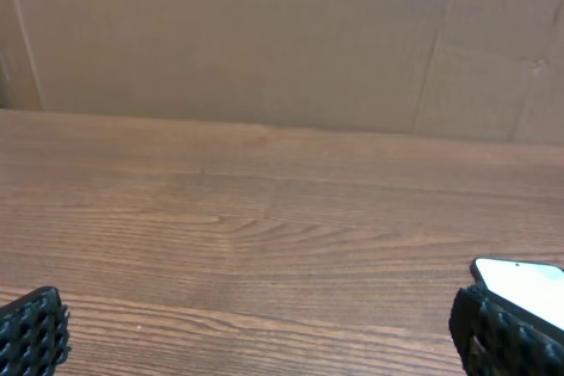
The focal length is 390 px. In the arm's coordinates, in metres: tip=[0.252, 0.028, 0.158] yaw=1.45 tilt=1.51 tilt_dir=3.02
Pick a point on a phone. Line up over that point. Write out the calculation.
Phone: at (543, 300)
Going straight down, the gripper lands: below the picture
Error right in the picture ≈ 0.238 m
Error up in the picture ≈ 0.152 m
Picture right, in the arm's axes = (cos(yaw), sin(yaw)) = (cos(1.45), sin(1.45)) = (0.121, 0.993)
Picture up, in the arm's axes = (-sin(yaw), cos(yaw)) = (-0.993, 0.121)
Move = error right × picture right + error up × picture up = 0.238 × (0.121, 0.993) + 0.152 × (-0.993, 0.121) = (-0.122, 0.255) m
Goal = tip + move = (0.252, 0.028) + (-0.122, 0.255) = (0.130, 0.283) m
Distance to move = √((-0.122)² + 0.255²) = 0.283 m
Already lined up (within 0.02 m)? 0.283 ≥ 0.02, so no
